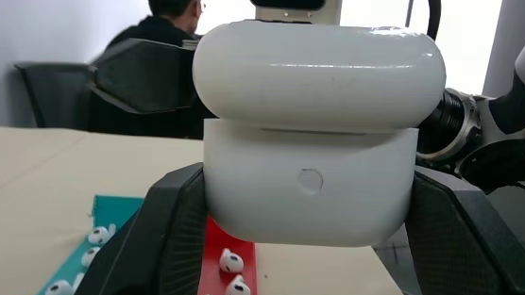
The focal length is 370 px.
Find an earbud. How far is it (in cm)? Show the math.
Location: (237, 291)
Opposite edges: (226, 289), (249, 289)
Size in the image = 249 − 226 = 23 px
True size ≈ 1.4 cm
Depth = focal length × true size / size in the image = 370 × 1.4 / 23 = 22.5 cm
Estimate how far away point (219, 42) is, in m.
0.078
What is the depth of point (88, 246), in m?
0.311
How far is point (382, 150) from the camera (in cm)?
8.3
